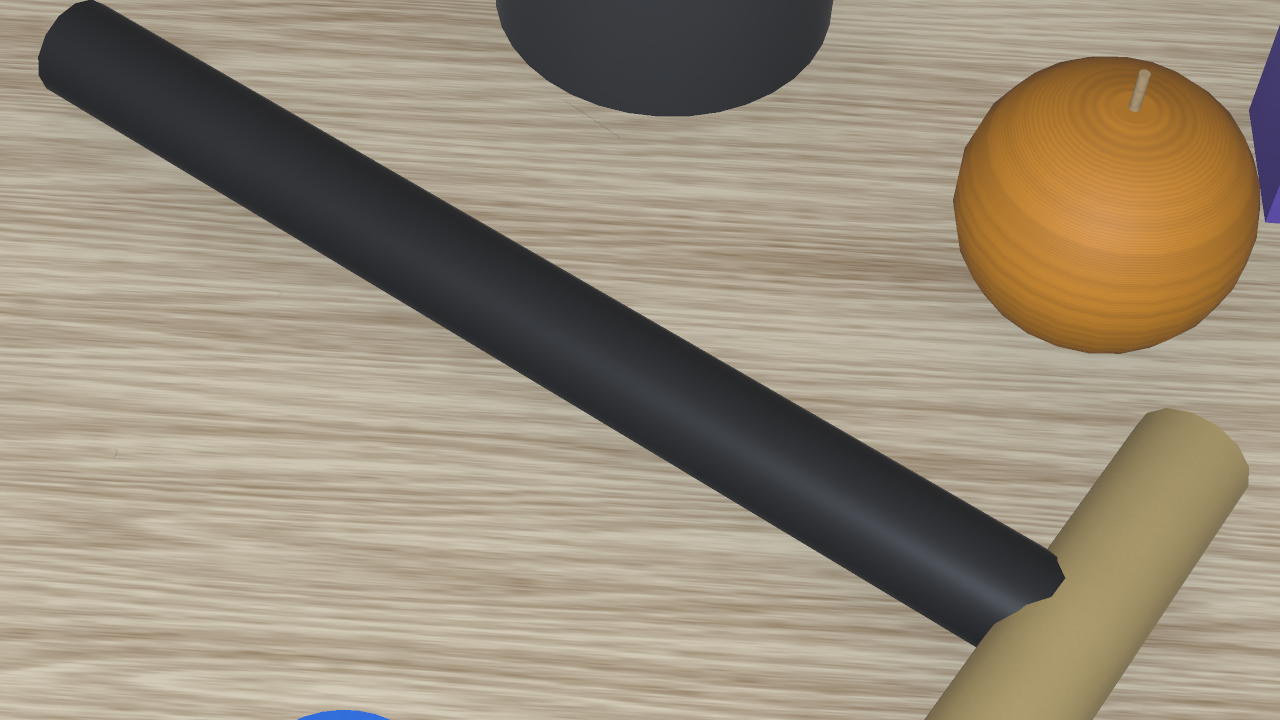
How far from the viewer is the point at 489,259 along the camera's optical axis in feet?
1.617

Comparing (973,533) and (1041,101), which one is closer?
(973,533)

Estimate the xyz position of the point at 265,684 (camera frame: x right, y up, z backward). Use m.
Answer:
(-0.076, -0.066, -0.454)

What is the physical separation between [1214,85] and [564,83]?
0.166m

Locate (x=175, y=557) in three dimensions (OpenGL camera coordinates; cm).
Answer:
(-9.8, -4.2, -47.2)

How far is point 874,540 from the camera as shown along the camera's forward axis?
45.7cm

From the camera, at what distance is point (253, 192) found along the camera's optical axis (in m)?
0.514

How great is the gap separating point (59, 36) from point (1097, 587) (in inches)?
10.81

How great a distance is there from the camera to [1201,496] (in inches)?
18.22

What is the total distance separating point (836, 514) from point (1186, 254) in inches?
3.70

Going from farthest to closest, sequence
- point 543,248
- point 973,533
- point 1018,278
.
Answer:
1. point 543,248
2. point 1018,278
3. point 973,533

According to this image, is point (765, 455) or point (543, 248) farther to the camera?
point (543, 248)

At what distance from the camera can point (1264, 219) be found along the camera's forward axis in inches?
21.42

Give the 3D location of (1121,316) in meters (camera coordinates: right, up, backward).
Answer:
(0.104, 0.009, -0.481)

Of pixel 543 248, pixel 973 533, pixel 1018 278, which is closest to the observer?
pixel 973 533

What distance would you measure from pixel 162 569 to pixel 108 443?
3.6cm

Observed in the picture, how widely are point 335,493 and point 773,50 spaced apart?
6.28 inches

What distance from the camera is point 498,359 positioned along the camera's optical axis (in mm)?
498

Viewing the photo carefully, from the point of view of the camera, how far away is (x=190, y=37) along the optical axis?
0.568 meters

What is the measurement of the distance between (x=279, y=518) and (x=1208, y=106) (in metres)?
0.220

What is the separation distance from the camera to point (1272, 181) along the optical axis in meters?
0.539

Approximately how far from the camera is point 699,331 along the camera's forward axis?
0.515 meters

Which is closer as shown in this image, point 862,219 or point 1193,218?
point 1193,218
